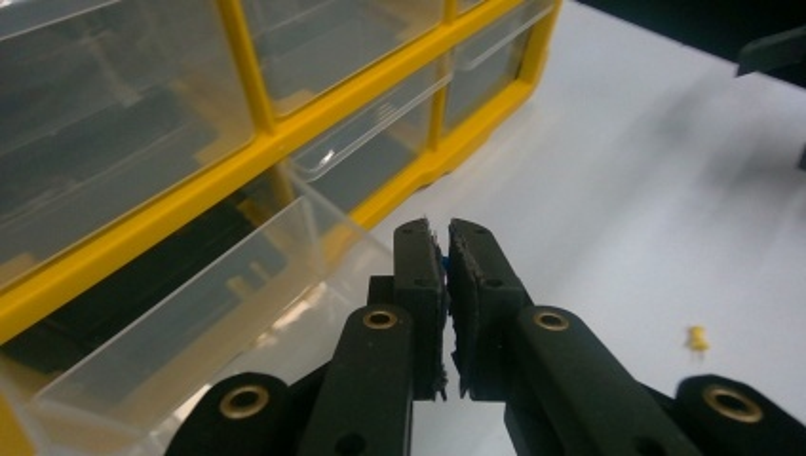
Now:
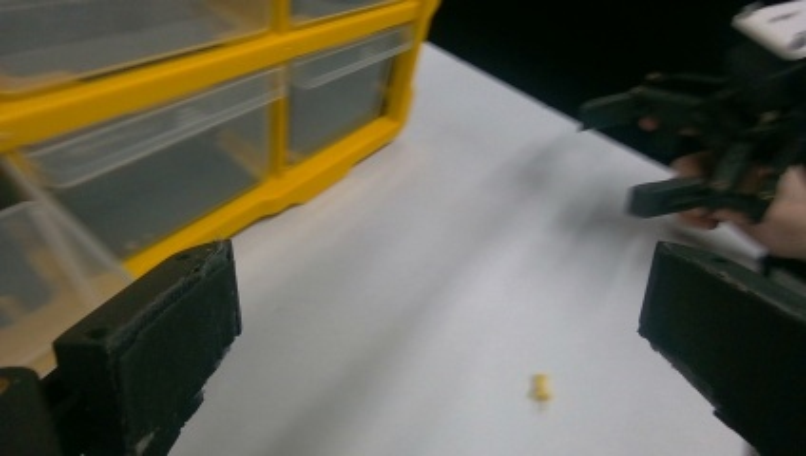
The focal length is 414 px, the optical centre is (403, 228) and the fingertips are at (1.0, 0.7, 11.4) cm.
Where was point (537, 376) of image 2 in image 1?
[693, 328]
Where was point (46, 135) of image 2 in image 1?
[301, 143]
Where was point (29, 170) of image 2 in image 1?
[294, 171]
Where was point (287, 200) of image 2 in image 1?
[442, 170]
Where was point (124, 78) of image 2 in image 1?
[345, 89]
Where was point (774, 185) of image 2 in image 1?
out of view
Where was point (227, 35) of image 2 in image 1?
[410, 34]
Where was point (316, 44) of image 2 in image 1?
[475, 26]
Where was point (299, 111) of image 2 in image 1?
[453, 89]
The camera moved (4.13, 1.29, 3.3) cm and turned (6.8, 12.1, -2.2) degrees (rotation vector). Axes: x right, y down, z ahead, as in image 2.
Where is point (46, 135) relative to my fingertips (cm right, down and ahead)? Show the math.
Same point in image 1: (301, 143)
Lens distortion: small
Corrected for the turn = (301, 143) rotated by (-6.8, -12.1, 2.2) degrees = (207, 183)
Disparity in x = 207 - 46 = 161 px
Pixels from centre = 207 - 403 = -196 px
Depth = (focal length * move right - pixels from centre * move ahead) / disparity = (414 * 4.13 - (-196) * 3.3) / 161 = (1709.82 - (-646.8)) / 161 = 2356.62 / 161 = 14.6 cm
Right of the camera = (x - centre x) * depth / focal length = (46 - 403) * 14.6 / 414 = -12.6 cm
Down from the camera = (y - centre y) * depth / focal length = (135 - 228) * 14.6 / 414 = -3.3 cm
From the fingertips = (right, down, depth) - fingertips = (-12.6, -3.3, 14.6) - (1.0, 0.7, 11.4) = (-13.6, -4.0, 3.2) cm
Would closing now pinch that exact spot? no
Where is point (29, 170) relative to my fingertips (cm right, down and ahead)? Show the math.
Same point in image 1: (294, 171)
Lens distortion: small
Corrected for the turn = (294, 171) rotated by (-6.8, -12.1, 2.2) degrees = (197, 212)
Disparity in x = 197 - 29 = 168 px
Pixels from centre = 197 - 403 = -206 px
Depth = (focal length * move right - pixels from centre * move ahead) / disparity = (414 * 4.13 - (-206) * 3.3) / 168 = (1709.82 - (-679.8)) / 168 = 2389.62 / 168 = 14.2 cm
Right of the camera ≈ -13.0 cm
Down from the camera ≈ -2.0 cm
From the fingertips = (right, down, depth) - fingertips = (-13.0, -2.0, 14.2) - (1.0, 0.7, 11.4) = (-14.0, -2.7, 2.8) cm
Would closing now pinch that exact spot? no
